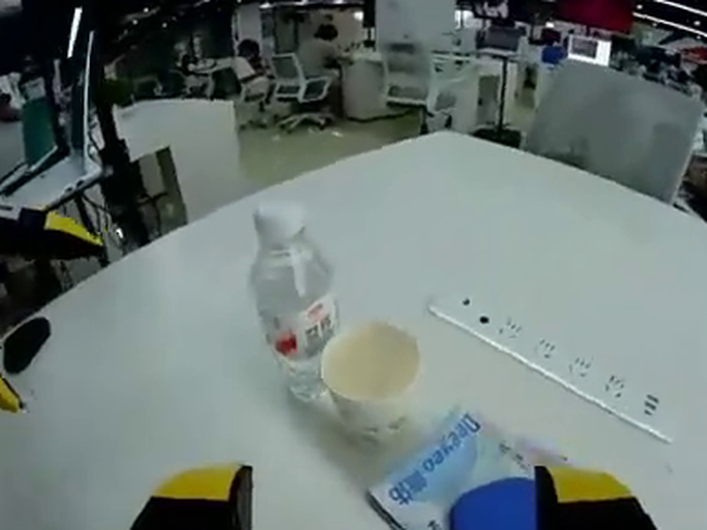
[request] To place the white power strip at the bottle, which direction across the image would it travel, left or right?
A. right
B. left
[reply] B. left
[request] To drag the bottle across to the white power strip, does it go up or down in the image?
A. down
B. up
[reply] A. down
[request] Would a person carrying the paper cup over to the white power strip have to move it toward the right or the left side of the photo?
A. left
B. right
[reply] B. right
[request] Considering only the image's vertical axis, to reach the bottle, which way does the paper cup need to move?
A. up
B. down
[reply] A. up
